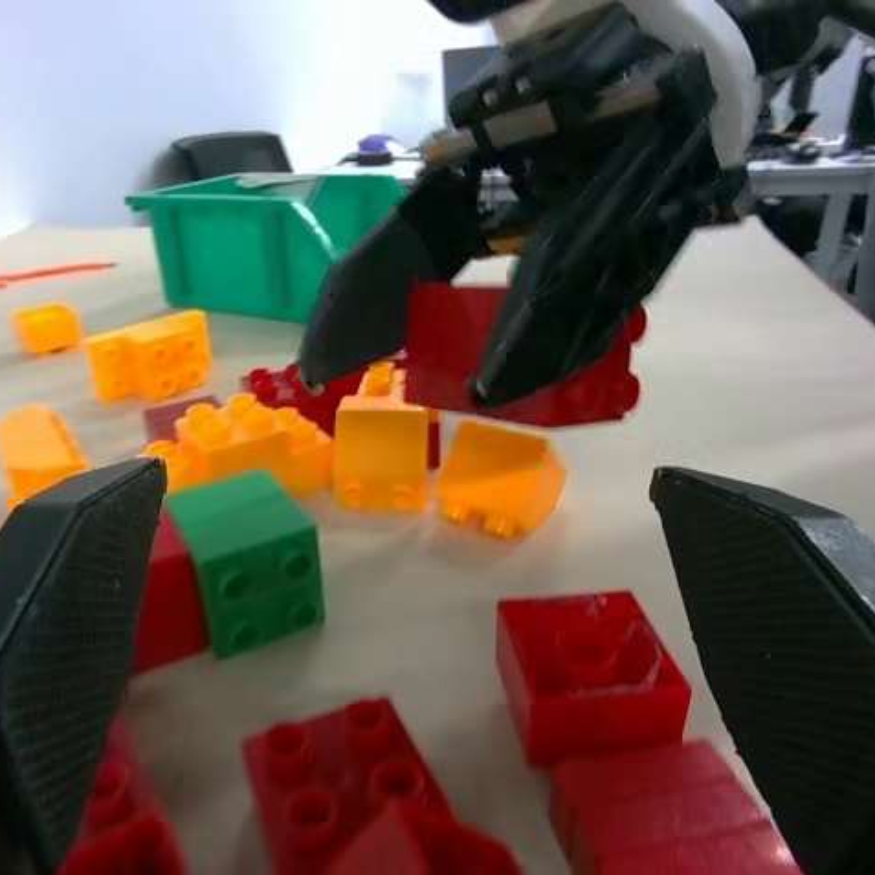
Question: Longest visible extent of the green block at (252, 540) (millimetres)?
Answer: 43

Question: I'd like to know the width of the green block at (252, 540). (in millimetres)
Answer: 30

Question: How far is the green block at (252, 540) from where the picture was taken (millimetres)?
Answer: 170

